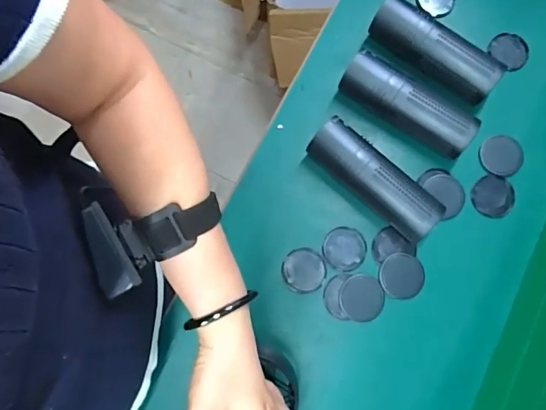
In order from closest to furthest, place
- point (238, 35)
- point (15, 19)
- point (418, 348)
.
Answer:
point (15, 19)
point (418, 348)
point (238, 35)

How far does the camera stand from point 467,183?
537 mm

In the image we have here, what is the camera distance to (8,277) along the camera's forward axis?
182 mm

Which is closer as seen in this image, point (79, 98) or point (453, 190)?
point (79, 98)

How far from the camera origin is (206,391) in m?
0.33

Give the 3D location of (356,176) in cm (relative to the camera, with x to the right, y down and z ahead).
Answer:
(9.2, -3.1, 49.1)

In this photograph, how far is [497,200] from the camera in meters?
0.53

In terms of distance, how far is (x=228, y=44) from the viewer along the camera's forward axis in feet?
4.45

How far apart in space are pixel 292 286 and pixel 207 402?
21.3cm

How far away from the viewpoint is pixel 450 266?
51.6cm

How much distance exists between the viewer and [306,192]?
0.54 m

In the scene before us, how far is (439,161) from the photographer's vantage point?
53.6 centimetres

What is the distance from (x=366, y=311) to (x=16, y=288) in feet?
1.30

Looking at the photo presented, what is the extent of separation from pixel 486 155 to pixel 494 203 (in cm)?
5.9

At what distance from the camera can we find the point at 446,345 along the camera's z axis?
50.0 cm

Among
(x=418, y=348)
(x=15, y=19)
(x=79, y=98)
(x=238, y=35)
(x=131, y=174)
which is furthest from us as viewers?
(x=238, y=35)

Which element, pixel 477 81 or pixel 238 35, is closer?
pixel 477 81

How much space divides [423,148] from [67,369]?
43.2cm

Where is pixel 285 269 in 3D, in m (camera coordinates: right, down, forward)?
(0.015, 0.074, 0.522)

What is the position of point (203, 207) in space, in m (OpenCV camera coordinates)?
(-0.051, 0.001, 0.336)

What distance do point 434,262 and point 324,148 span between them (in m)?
0.18

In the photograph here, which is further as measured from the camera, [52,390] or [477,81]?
[477,81]

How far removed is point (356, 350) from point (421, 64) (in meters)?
0.35
